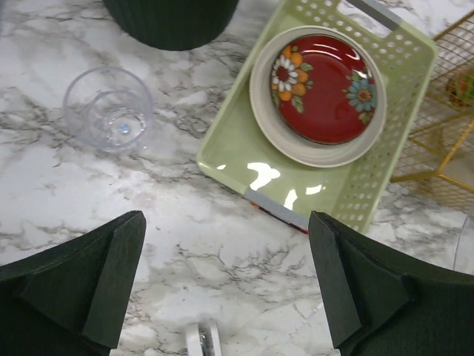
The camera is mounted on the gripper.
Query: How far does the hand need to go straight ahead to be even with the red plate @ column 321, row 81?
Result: 29.0 centimetres
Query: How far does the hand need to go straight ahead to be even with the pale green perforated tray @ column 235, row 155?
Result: 19.9 centimetres
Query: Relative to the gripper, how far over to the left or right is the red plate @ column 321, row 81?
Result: Right 12.4 centimetres
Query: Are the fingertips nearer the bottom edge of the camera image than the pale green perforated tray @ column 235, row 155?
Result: Yes
